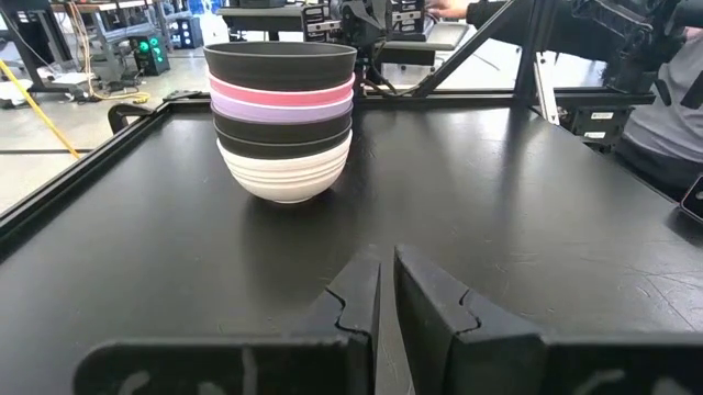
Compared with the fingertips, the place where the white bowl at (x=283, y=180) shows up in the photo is higher.
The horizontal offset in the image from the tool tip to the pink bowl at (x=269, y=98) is 8.5 centimeters left.
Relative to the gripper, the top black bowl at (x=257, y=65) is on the left.
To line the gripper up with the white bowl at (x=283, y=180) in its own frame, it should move 8.0 centimeters left and 4.5 centimeters down.
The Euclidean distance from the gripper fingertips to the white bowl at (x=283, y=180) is 25.4 centimeters.
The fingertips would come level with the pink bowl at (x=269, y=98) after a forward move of 22.6 centimeters.
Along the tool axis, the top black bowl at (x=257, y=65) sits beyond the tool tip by 22.4 centimeters.
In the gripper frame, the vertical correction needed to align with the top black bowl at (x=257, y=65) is 6.1 centimeters up.
